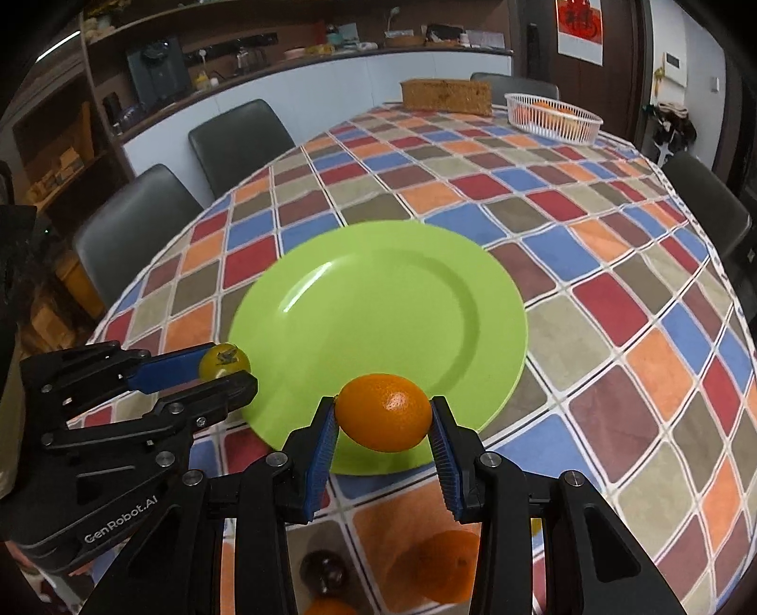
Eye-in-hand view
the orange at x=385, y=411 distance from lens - 4 in.
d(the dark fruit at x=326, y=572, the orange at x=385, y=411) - 4 in.
